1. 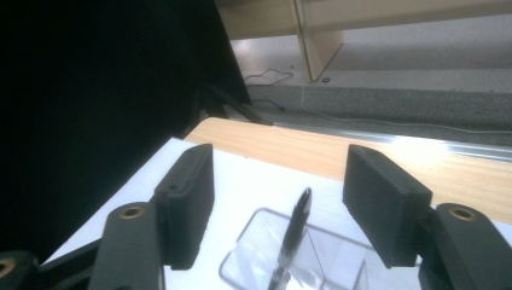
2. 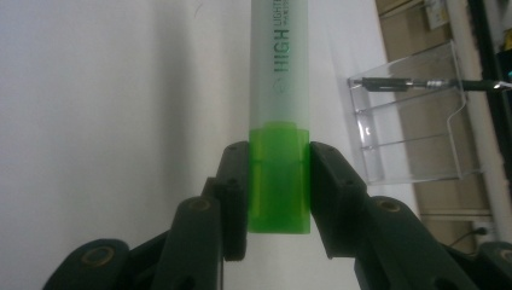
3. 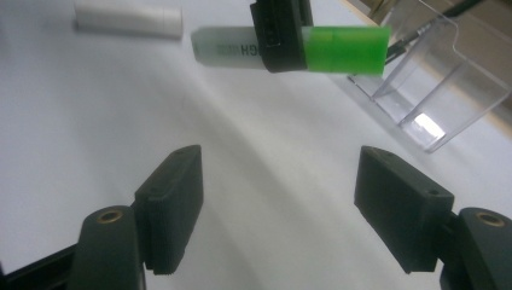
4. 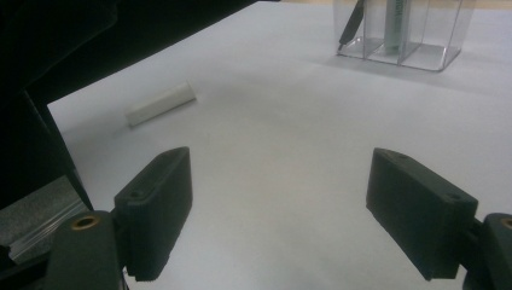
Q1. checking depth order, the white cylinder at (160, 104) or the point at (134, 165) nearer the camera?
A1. The point at (134, 165).

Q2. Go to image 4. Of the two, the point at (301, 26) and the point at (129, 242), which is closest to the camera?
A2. The point at (129, 242).

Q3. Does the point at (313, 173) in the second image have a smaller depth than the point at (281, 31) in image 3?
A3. Yep.

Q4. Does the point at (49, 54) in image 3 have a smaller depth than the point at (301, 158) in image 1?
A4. Yep.

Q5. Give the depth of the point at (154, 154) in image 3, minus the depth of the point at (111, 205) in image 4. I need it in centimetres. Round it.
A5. -6 cm.

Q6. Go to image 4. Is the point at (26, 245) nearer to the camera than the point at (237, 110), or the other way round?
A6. The point at (237, 110).

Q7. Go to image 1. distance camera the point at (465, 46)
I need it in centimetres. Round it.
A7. About 157 cm.

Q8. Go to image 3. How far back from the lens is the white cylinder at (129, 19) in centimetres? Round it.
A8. About 23 cm.

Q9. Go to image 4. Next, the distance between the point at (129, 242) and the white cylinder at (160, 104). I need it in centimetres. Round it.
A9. About 29 cm.

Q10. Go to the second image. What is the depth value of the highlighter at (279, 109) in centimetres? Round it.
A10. About 9 cm.

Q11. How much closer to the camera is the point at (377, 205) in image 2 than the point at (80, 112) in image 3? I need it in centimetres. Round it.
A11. 11 cm.

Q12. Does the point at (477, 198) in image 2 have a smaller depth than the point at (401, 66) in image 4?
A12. Nope.

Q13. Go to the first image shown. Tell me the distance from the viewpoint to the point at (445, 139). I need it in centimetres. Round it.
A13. About 118 cm.

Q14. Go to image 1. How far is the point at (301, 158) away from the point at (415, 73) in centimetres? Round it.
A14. About 149 cm.

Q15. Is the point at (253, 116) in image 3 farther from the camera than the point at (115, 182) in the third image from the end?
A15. Yep.

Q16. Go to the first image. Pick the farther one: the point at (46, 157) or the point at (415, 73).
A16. The point at (415, 73).

